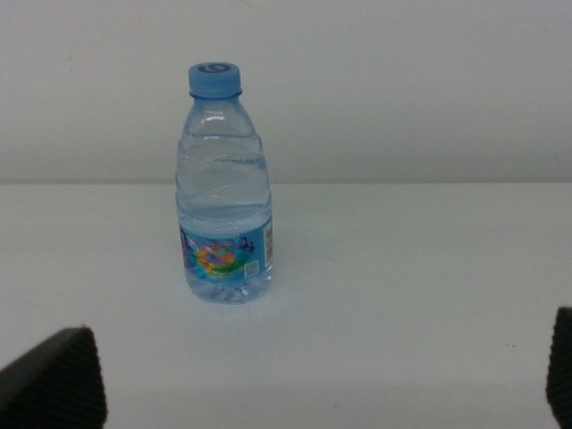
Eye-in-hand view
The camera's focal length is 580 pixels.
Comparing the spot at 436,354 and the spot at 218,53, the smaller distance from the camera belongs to the spot at 436,354.
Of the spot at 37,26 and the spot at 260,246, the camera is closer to the spot at 260,246.
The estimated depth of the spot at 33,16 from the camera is 56.7 cm.
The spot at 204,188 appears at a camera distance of 36.6 cm.
